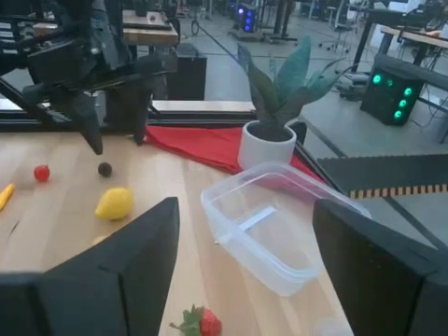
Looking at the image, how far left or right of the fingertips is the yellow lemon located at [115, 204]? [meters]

left 0.145 m

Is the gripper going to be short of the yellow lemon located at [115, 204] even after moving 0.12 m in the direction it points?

yes

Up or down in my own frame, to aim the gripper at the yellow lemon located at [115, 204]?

down

